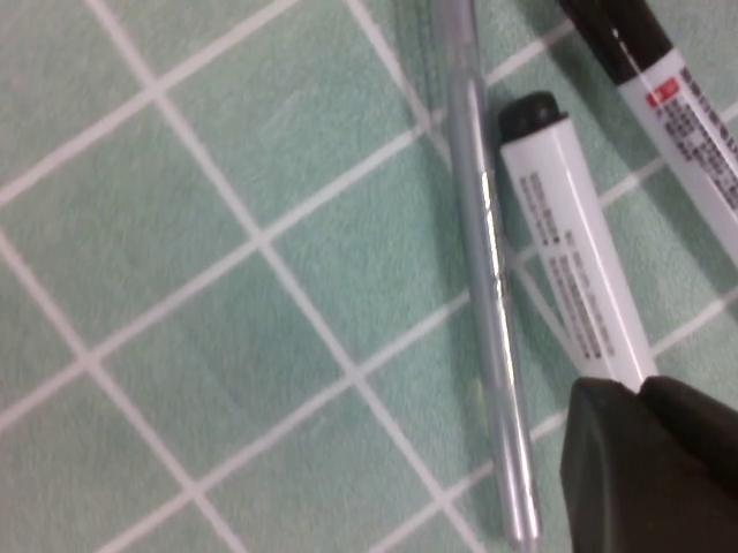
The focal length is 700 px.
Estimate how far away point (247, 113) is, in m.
0.15
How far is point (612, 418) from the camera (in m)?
0.10
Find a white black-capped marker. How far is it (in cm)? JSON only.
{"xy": [542, 150], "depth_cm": 14.7}
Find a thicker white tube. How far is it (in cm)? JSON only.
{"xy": [670, 104], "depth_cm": 14.8}
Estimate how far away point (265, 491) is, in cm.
16.6
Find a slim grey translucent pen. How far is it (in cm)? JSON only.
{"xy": [454, 17], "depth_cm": 15.3}
